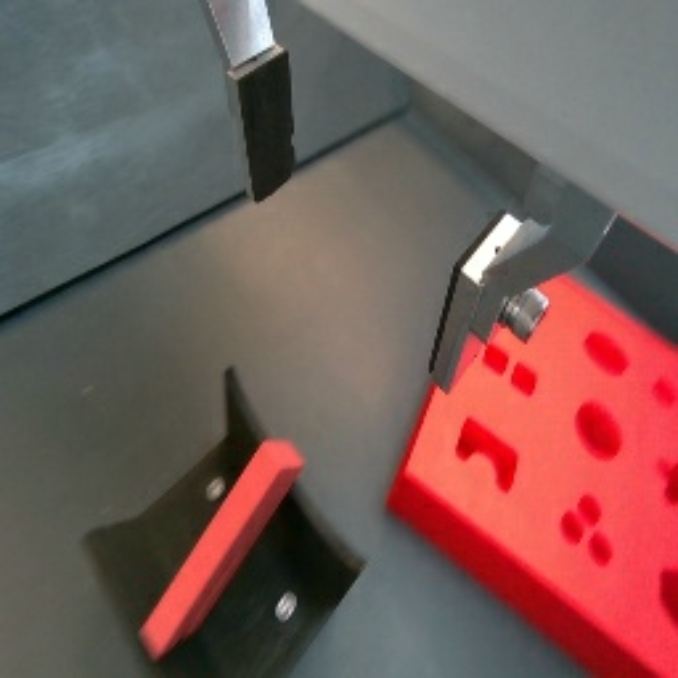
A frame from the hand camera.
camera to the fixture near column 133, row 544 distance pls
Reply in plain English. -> Somewhere near 25.6cm.
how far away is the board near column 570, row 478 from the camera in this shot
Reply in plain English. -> Approximately 29.7cm.
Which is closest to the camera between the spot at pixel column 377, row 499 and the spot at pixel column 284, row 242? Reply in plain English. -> That would be the spot at pixel column 377, row 499.
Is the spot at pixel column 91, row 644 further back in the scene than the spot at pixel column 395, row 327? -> no
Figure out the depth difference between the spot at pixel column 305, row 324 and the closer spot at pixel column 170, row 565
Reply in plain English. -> By about 11.5cm.
